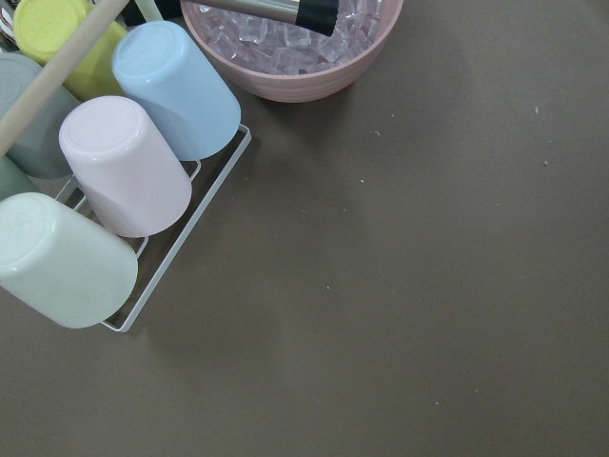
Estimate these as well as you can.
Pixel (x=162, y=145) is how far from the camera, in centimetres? Roughly 30.7 centimetres from the viewpoint.
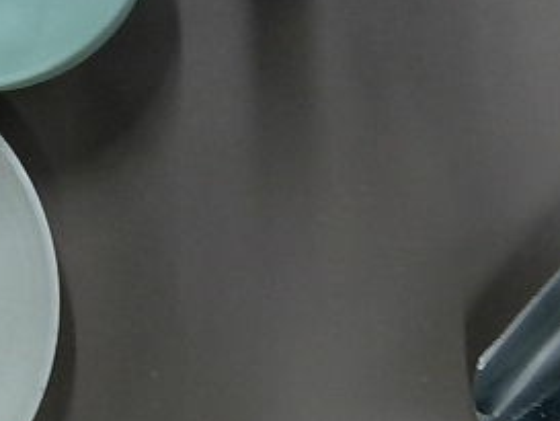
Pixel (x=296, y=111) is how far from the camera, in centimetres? Roughly 37.9 centimetres from the viewpoint.
